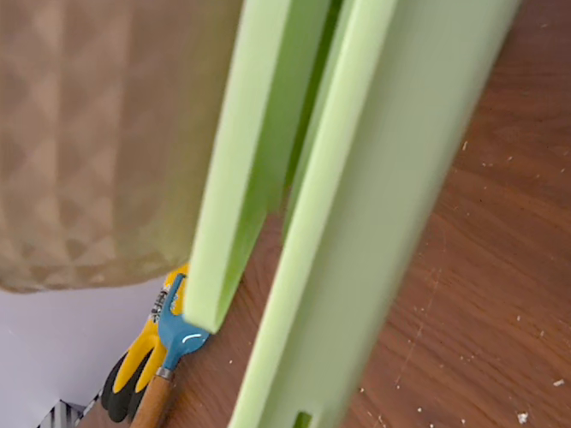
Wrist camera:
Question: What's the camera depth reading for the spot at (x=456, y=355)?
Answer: 13.0 inches

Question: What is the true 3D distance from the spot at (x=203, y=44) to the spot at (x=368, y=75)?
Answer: 1.1 inches

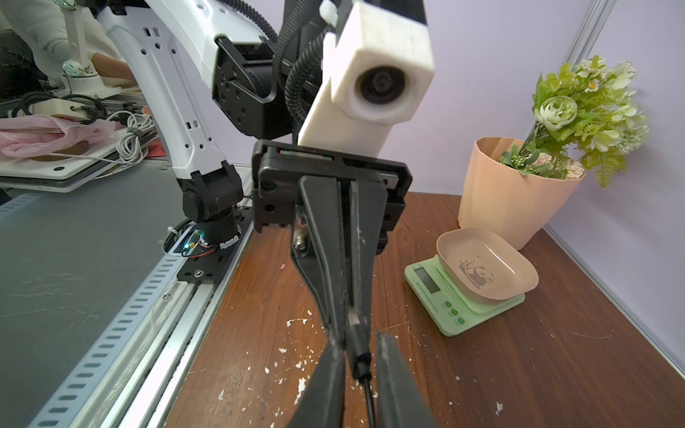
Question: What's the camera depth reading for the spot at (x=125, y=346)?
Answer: 13.6 inches

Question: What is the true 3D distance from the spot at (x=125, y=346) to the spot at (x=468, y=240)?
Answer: 22.1 inches

